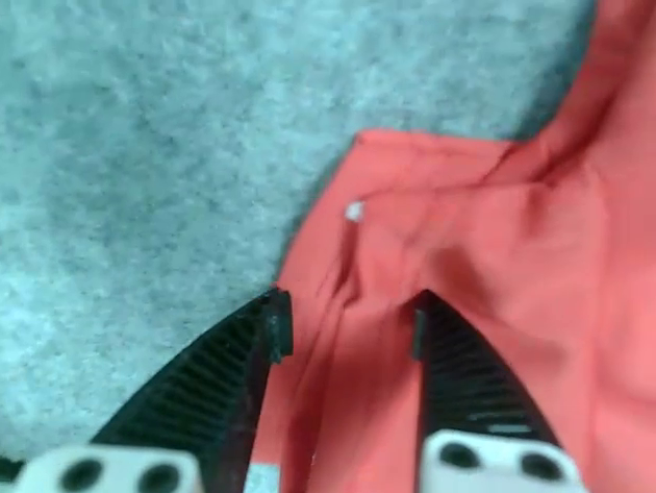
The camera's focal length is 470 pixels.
how far away is pixel <440, 361> from the camera in this shot
I need it in metres. About 0.099 m.
what's the real distance pixel <455, 454> to pixel <547, 147>
I need it in metres. My estimate is 0.063 m.
distance camera pixel <34, 440>
I need it in metres. 0.152 m.
camera to pixel <477, 75> distance pls
I need it in metres. Somewhere near 0.089 m.
Which of these two is further from the camera: pixel <455, 454>, pixel <417, 215>? I think pixel <417, 215>.
